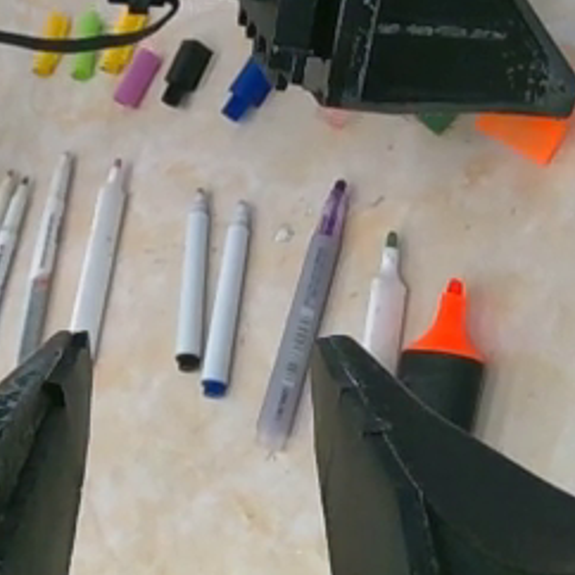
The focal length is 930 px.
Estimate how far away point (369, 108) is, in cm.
26.7
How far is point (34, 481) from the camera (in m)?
0.102
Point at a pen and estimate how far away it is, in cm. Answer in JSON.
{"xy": [8, 181], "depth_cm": 52.0}
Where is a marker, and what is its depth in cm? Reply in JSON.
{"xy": [283, 395], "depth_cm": 33.0}
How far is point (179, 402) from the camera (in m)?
0.373
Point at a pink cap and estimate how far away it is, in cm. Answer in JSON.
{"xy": [146, 62], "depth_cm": 48.2}
